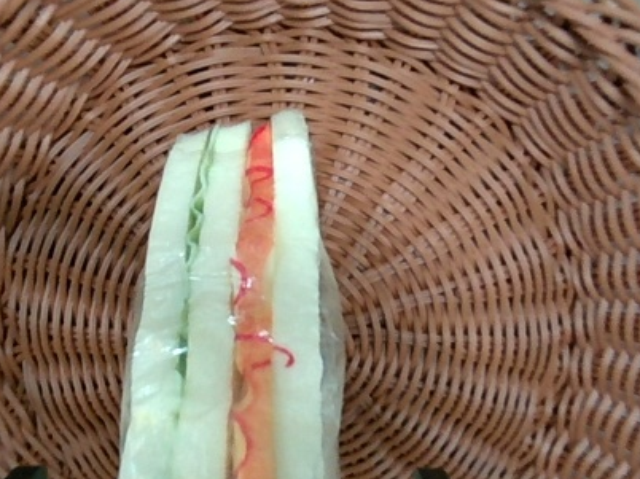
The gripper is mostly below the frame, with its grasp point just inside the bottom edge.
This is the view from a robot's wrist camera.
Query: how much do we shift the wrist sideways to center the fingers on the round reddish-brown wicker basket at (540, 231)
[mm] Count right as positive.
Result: +107
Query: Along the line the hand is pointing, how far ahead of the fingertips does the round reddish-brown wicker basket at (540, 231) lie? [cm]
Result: 7.2
